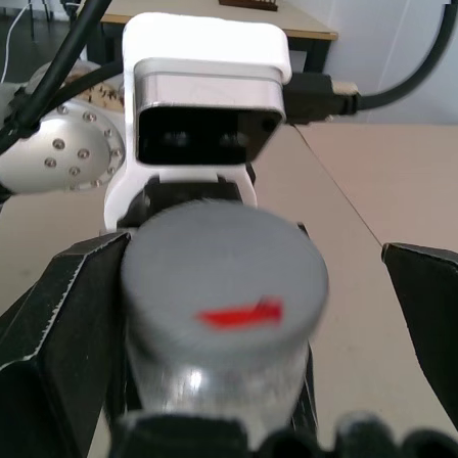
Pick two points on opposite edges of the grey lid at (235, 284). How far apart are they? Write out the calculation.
Physical size ≈ 4.4 cm
Endpoints: (123, 284), (327, 284)
Size in the image = 327 - 123 = 204 px
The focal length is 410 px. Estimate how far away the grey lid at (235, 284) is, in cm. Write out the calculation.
Distance from the camera = focal length × physical size / size in the image = 410 × 4.4 / 204 = 8.8 cm
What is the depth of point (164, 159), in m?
0.128
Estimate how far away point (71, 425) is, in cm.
6.3
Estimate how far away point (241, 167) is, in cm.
14.3
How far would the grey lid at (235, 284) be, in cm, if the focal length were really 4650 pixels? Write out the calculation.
Distance from the camera = focal length × physical size / size in the image = 4650 × 4.4 / 204 = 100.3 cm
